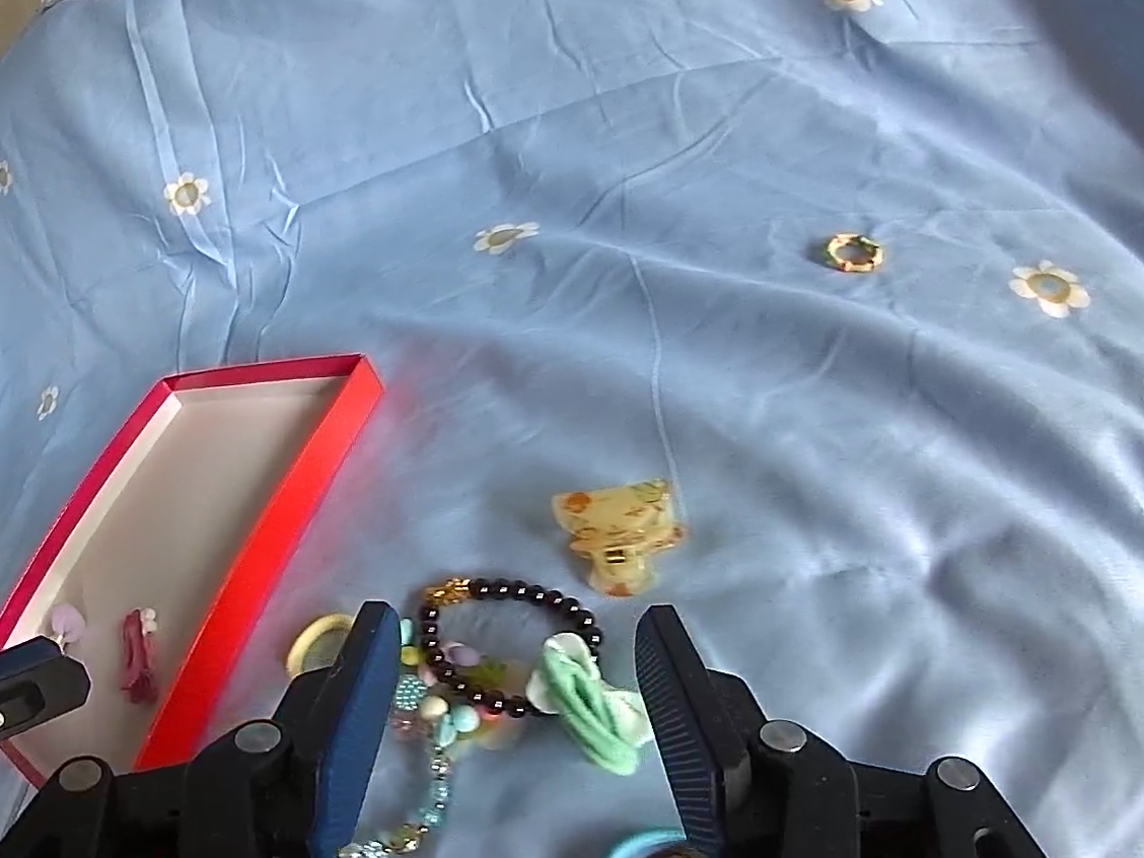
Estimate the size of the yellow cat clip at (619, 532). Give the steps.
Physical size ≈ 3.8 cm
Edges: (612, 487), (629, 596)
Size in pixels = √((629 − 612)² + (596 − 487)²) = 110 px
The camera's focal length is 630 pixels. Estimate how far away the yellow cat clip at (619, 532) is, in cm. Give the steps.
Depth = focal length × physical size / size in pixels = 630 × 3.8 / 110 = 21.8 cm
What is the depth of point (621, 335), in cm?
28.7
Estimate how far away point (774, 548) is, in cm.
19.2
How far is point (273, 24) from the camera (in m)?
0.436
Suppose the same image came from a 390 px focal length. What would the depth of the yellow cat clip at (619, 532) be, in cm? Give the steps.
Depth = focal length × physical size / size in pixels = 390 × 3.8 / 110 = 13.5 cm
